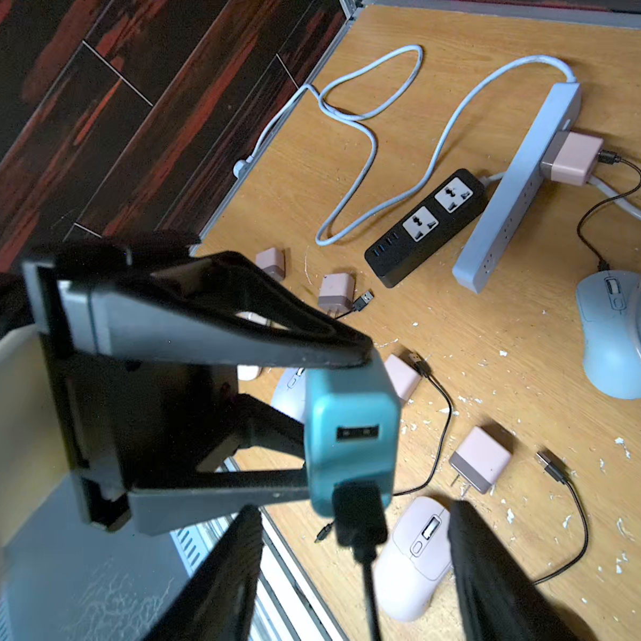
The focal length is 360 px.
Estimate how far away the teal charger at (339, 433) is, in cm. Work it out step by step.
Real size ~ 2.7 cm
Edges: (304, 433), (398, 433)
Size in the image = 398 - 304 = 94 px
Depth = focal length * real size / size in the image = 360 * 2.7 / 94 = 10.3 cm
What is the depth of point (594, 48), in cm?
44.0
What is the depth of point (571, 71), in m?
0.444
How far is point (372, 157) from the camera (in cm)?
54.5
